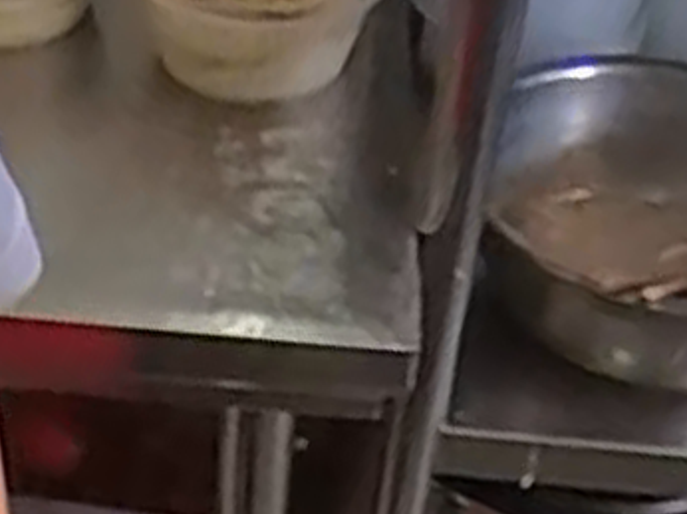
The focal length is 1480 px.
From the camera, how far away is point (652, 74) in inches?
41.56

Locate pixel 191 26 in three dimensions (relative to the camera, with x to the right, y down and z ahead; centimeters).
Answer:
(-9.0, -13.6, 86.4)

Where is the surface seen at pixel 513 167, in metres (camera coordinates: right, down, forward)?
(0.122, -0.065, 1.078)

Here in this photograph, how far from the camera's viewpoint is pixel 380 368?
75.5cm

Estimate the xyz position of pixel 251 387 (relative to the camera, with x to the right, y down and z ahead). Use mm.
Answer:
(-49, 69, 783)

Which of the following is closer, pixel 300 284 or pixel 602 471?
pixel 300 284

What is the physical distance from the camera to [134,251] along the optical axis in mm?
800

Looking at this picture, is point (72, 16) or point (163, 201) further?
point (72, 16)

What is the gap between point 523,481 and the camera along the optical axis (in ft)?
3.11

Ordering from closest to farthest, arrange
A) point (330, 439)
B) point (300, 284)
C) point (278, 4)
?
point (300, 284) → point (278, 4) → point (330, 439)

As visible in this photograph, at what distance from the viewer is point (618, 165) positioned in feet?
3.41

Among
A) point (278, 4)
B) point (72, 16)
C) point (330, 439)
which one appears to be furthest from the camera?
point (330, 439)

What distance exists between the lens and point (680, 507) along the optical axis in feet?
3.29

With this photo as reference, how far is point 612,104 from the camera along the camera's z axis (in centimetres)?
108.3

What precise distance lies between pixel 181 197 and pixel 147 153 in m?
0.05

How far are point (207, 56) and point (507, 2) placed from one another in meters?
0.21

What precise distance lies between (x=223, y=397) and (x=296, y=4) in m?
0.23

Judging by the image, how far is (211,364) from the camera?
30.29 inches

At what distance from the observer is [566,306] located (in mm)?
912

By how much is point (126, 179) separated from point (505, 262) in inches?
9.67

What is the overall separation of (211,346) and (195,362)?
22 millimetres

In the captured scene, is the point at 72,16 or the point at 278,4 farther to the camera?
the point at 72,16

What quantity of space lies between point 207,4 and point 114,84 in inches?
4.60
